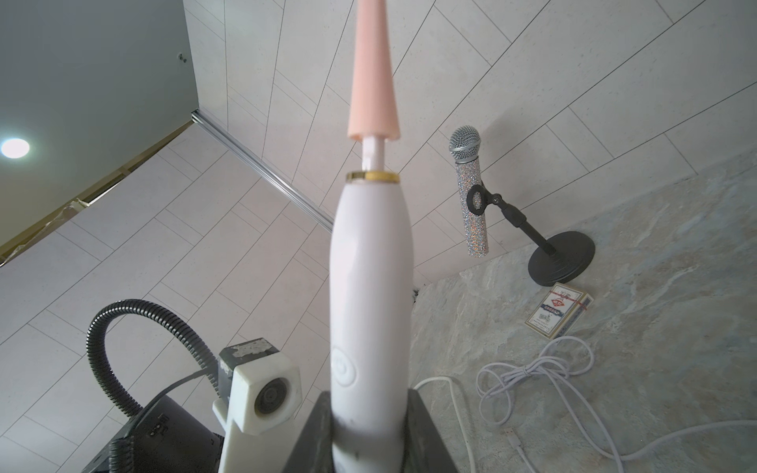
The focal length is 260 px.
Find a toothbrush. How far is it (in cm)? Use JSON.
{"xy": [371, 194], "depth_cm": 7.0}
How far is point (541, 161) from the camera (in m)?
0.491
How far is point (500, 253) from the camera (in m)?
0.665
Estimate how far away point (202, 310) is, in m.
0.738
